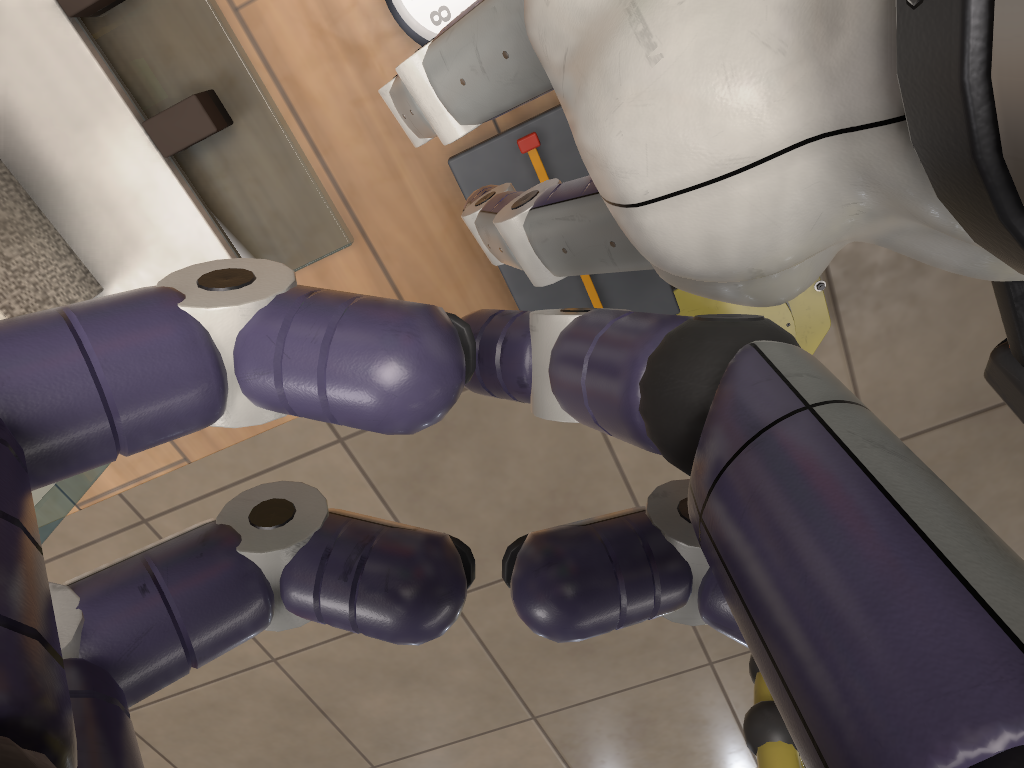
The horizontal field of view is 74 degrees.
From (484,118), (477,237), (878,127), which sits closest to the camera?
(878,127)

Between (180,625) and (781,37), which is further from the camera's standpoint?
(180,625)

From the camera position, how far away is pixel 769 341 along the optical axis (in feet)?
0.358

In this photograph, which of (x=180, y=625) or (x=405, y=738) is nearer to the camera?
(x=180, y=625)

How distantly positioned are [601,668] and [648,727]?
0.354 metres

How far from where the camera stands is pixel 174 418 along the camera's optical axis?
121 mm

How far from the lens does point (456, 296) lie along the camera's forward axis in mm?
656

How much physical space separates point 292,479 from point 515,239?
1.704 meters

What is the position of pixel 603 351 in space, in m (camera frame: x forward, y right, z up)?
(0.138, 0.018, 0.007)

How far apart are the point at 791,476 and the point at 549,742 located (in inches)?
102.54

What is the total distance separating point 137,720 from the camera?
7.457 ft

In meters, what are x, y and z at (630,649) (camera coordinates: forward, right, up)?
(2.155, 0.374, -0.838)

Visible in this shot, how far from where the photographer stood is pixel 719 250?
0.381ft

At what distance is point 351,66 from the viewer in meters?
0.557

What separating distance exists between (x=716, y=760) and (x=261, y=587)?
2.751 metres

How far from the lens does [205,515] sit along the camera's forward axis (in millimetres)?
1863

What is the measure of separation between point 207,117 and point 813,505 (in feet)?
1.899

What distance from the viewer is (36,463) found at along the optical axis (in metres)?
0.108

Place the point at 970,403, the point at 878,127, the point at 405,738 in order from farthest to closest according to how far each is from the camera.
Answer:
the point at 405,738 > the point at 970,403 > the point at 878,127

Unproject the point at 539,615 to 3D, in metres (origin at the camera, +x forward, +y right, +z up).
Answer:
(0.151, 0.006, -0.051)

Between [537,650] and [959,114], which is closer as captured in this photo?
[959,114]

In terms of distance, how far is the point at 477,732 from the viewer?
234.0 centimetres
